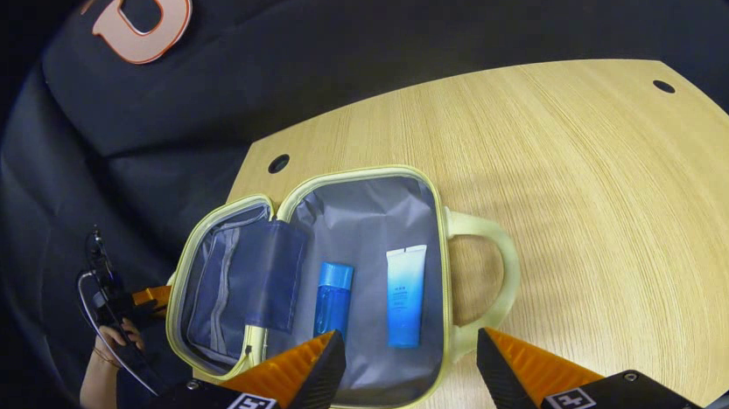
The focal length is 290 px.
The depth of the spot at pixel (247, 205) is 42.6 cm.
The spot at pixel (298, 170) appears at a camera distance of 53.5 cm.
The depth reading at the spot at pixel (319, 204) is 38.3 cm.
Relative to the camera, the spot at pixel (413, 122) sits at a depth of 48.0 cm.
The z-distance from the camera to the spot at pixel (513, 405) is 6.8 cm.
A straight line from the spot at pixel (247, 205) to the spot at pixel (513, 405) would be 44.1 cm long.
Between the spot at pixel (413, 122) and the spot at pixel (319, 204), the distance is 24.3 cm.
